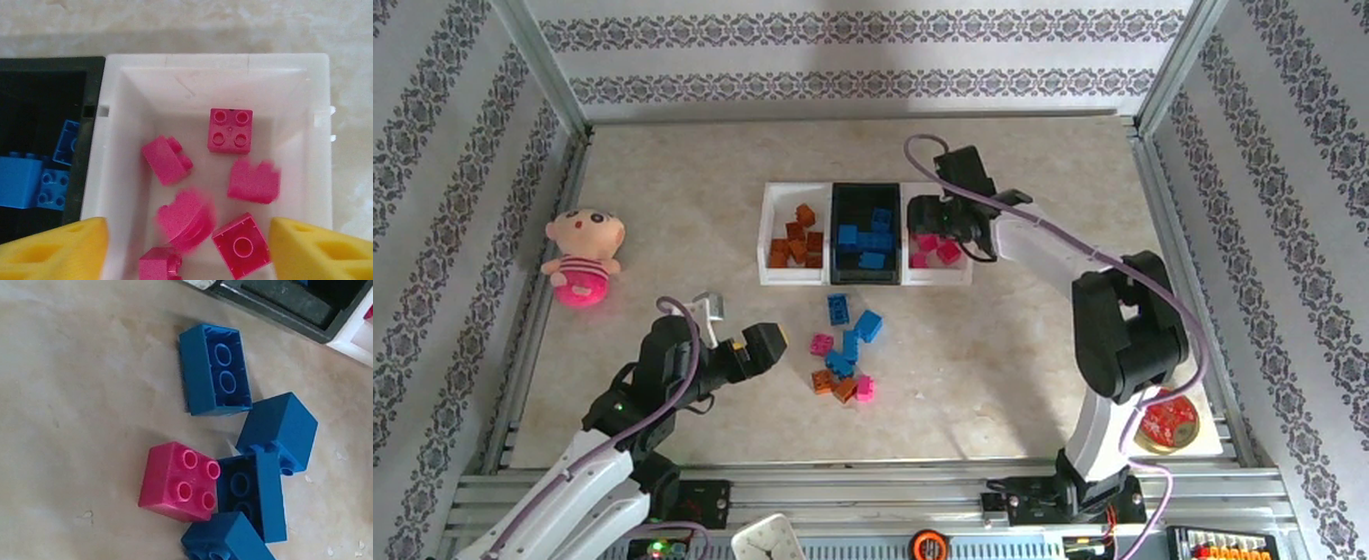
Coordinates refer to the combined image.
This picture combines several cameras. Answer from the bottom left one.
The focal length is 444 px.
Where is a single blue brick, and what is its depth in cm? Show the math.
Pixel: (215, 367)
Opposite edges: (207, 324), (220, 414)
Size in pixels = √((220 − 207)² + (414 − 324)²) = 91 px
Actual size ≈ 5.1 cm
Distance from the camera = focal length × actual size ÷ size in pixels = 444 × 5.1 ÷ 91 = 24.9 cm
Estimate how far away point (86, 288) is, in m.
0.222
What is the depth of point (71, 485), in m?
0.194
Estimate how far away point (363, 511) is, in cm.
36.3
